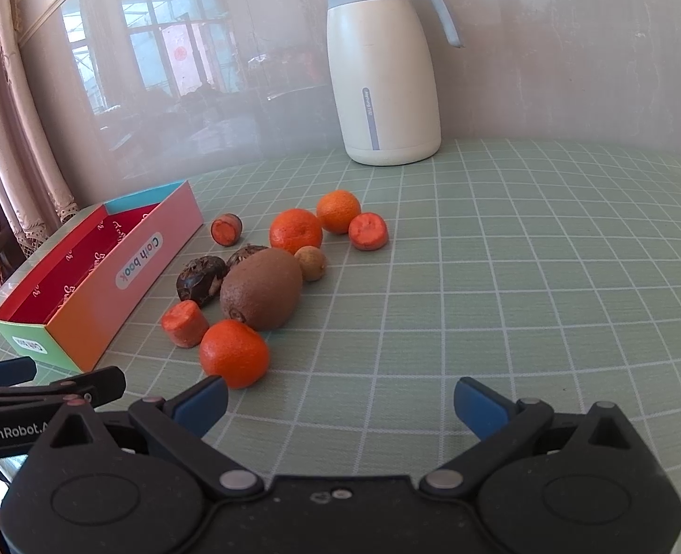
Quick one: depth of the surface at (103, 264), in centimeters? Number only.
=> 24.6
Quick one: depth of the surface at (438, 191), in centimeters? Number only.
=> 33.9
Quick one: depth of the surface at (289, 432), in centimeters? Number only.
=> 16.2
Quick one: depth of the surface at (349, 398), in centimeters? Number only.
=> 17.3
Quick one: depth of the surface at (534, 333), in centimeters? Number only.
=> 17.9
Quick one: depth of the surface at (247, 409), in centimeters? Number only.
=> 17.8
